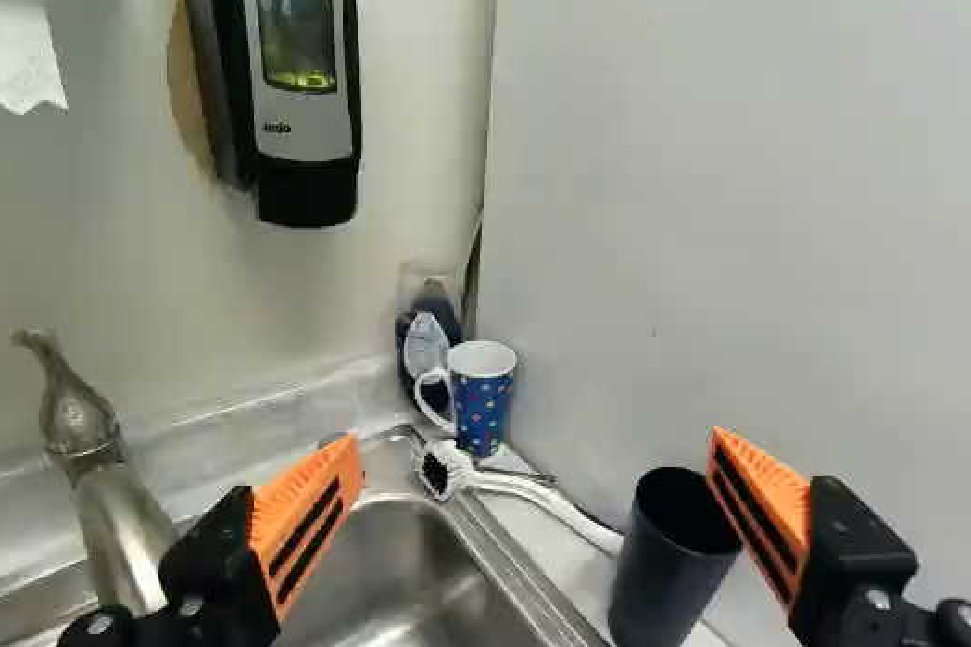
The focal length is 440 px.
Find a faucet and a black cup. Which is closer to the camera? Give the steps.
Faucet: at (128, 534), depth ~ 24.5 cm
Black cup: at (671, 571), depth ~ 33.6 cm
Compare the depths: 24.5 < 33.6
Answer: faucet
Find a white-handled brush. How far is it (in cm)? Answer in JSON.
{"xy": [445, 471], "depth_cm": 52.8}
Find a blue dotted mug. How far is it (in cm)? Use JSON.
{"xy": [479, 373], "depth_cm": 55.2}
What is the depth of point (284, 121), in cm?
36.4
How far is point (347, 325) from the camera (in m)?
0.588
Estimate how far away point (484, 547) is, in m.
0.495
